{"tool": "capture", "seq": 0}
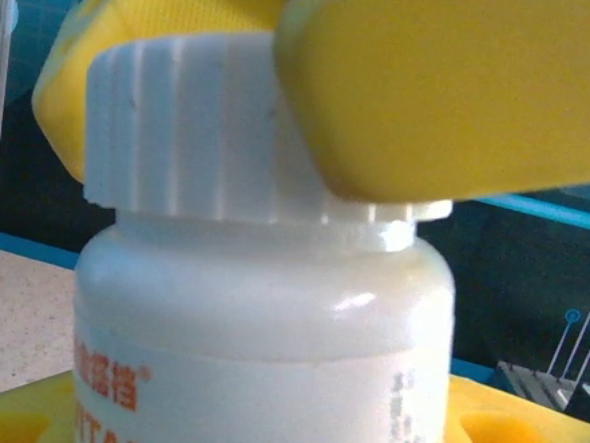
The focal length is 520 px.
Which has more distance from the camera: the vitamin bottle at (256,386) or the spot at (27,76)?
The spot at (27,76).
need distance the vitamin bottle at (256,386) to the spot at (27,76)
28.0 in.
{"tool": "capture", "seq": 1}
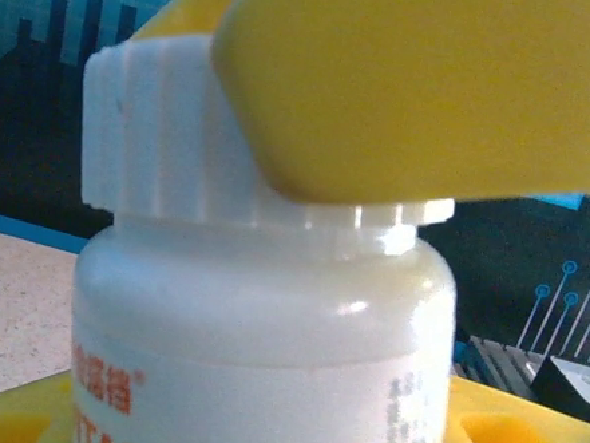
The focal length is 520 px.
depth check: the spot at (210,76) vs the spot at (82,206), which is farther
The spot at (82,206).
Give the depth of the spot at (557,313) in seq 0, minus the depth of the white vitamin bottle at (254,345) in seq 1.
24.9 in.
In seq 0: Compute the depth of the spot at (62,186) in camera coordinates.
26.5 in.
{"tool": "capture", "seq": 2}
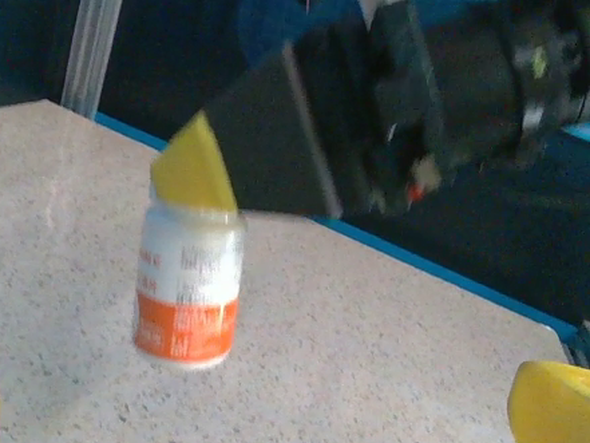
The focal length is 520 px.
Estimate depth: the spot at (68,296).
14.1 in.
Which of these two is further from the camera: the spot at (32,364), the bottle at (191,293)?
The spot at (32,364).
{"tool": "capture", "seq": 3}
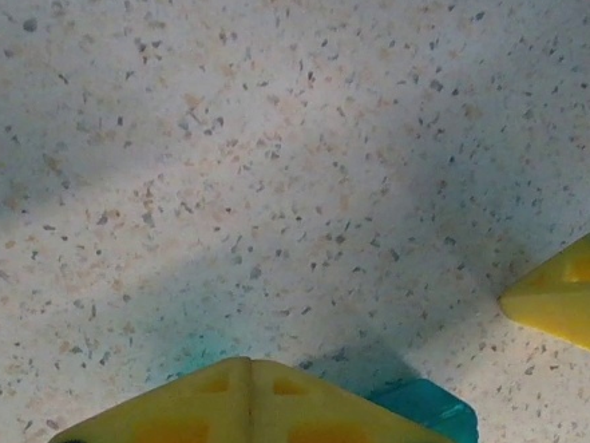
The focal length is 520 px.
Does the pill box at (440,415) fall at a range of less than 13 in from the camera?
Yep.
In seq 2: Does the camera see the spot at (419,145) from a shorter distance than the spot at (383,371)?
Yep.
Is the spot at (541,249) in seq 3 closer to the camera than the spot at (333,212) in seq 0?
Nope.
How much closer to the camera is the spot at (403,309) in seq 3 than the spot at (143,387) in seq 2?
5.3 in.
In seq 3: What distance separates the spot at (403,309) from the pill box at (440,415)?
1.3 in.
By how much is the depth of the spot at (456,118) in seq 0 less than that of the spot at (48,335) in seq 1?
16.9 in.
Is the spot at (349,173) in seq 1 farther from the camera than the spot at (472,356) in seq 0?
Nope.
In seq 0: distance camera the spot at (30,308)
21.0 in.
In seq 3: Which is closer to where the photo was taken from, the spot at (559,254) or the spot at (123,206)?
The spot at (123,206).
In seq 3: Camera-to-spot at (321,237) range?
6.4 in.
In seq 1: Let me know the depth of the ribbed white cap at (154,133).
1.8 in.
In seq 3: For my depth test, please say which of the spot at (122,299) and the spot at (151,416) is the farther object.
The spot at (122,299).
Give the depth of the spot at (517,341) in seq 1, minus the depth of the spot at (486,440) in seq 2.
12.4 in.
